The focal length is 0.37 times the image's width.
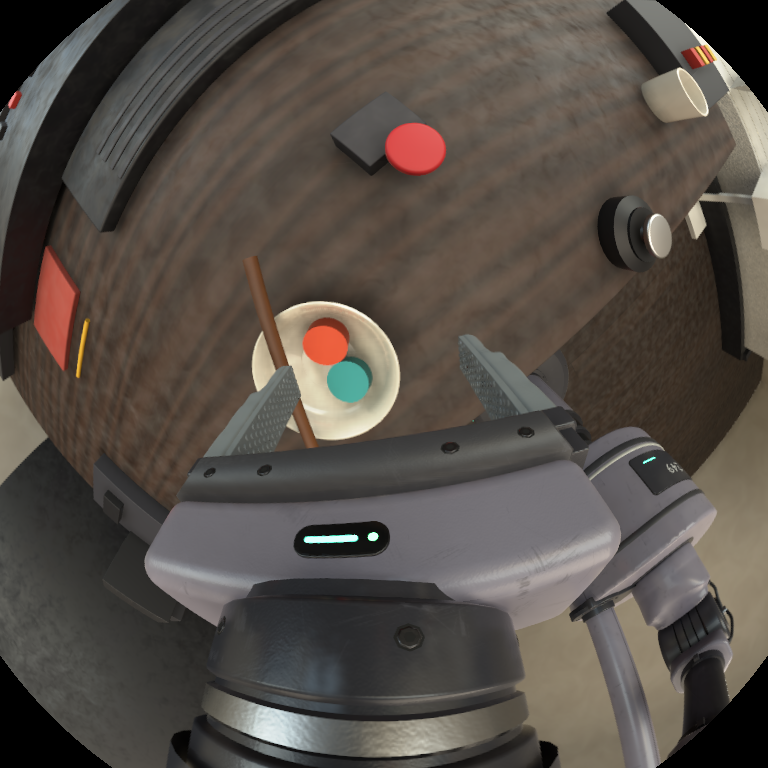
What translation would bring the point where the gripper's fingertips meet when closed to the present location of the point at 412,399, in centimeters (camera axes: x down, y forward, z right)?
(3.2, 19.8, 4.4)

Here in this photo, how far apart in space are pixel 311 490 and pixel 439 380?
0.323 metres

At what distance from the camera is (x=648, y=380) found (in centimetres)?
119.1

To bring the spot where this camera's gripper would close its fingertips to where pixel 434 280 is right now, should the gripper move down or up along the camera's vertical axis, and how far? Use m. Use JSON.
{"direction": "up", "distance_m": 0.110}

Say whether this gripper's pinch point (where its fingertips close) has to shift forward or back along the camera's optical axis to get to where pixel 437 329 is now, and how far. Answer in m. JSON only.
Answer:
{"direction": "forward", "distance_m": 0.155}

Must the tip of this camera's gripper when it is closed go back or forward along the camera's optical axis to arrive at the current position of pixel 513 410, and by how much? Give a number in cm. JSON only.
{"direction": "back", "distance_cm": 8.7}

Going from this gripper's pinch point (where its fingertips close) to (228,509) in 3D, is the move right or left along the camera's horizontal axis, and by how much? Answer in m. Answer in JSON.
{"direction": "left", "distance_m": 0.033}

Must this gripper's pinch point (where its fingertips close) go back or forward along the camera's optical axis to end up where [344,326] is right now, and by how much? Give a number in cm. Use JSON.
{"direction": "forward", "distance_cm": 13.5}

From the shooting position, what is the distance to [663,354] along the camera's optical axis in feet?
3.654

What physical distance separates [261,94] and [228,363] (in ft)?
1.231

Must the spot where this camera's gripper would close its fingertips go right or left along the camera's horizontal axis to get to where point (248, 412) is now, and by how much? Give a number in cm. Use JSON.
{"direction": "left", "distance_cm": 6.1}

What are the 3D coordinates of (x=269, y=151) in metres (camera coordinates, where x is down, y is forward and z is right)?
(-0.275, 0.237, -0.136)

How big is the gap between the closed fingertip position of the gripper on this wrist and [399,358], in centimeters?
17.5

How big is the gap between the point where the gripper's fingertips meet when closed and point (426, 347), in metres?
0.178

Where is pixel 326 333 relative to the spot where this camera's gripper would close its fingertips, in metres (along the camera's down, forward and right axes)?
(-0.044, 0.118, -0.058)

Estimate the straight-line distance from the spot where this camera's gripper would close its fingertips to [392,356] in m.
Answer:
0.116

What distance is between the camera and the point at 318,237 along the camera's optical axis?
0.950ft

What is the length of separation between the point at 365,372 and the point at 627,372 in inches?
63.63

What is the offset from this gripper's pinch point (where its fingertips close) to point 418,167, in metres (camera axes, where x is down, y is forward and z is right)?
(-0.181, 0.015, 0.036)

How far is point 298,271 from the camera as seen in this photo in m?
0.307
